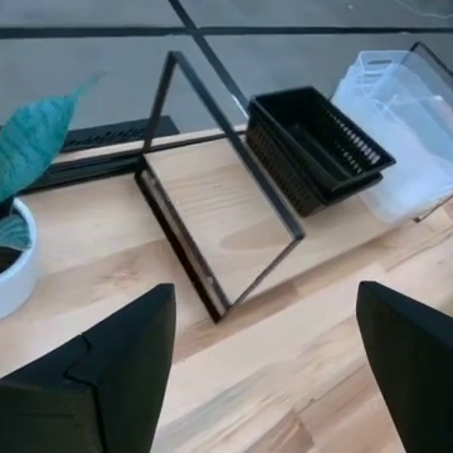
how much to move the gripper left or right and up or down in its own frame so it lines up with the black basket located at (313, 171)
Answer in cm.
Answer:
8.0 to the right, then 3.6 down
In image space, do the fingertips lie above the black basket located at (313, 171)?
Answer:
no
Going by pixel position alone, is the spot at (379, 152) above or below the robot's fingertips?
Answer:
above
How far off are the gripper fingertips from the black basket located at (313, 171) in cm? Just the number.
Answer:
35.3
